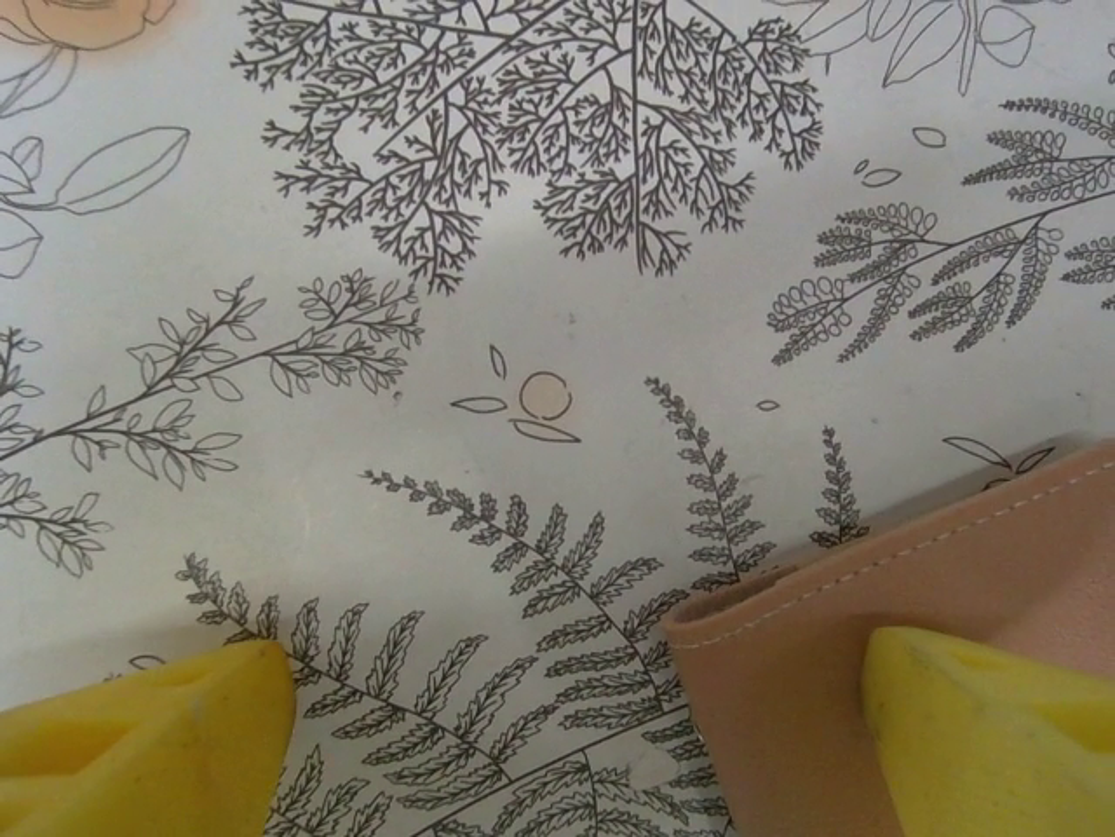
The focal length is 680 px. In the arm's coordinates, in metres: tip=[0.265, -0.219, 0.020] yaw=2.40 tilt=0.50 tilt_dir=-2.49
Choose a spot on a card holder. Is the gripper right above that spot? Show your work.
Card holder: pixel (1007, 571)
Spot straight below the gripper: (571, 653)
Offset right in the image ≈ 0.061 m
Offset up in the image ≈ 0.012 m
Image right, in the arm's axes = (cos(yaw), sin(yaw)) = (cos(2.40), sin(2.40)) = (-0.737, 0.675)
Image up, in the arm's axes = (-sin(yaw), cos(yaw)) = (-0.675, -0.737)
Move = offset right × image right + offset up × image up = 0.061 × (-0.737, 0.675) + 0.012 × (-0.675, -0.737) = (-0.053, 0.032) m
Target = tip + move = (0.265, -0.219) + (-0.053, 0.032) = (0.212, -0.187) m
Length of the move = √((-0.053)² + 0.032²) = 0.062 m
Lined up (within 0.02 m)? 0.062 ≥ 0.02, so no
